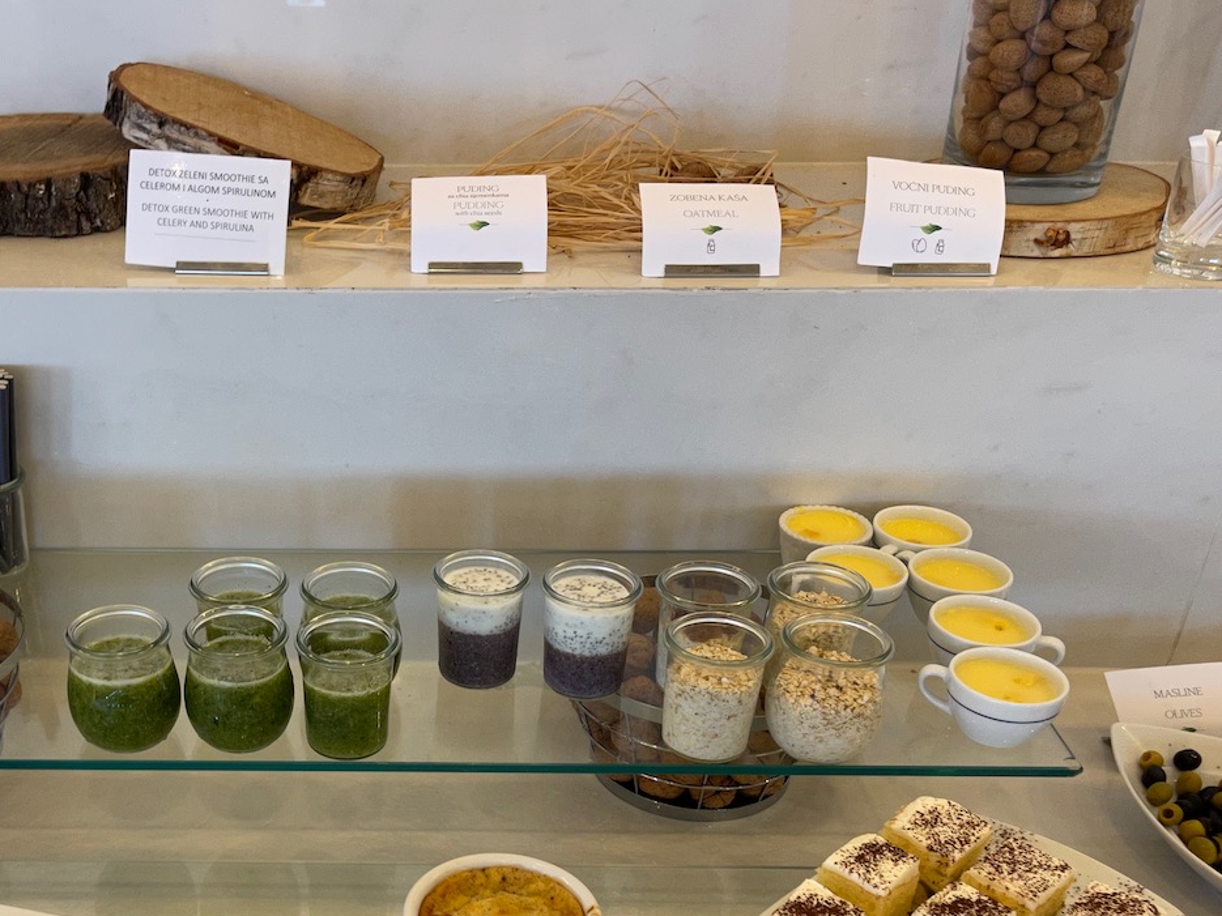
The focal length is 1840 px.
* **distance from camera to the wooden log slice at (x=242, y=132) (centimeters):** 124.7
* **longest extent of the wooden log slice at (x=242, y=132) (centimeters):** 19.6
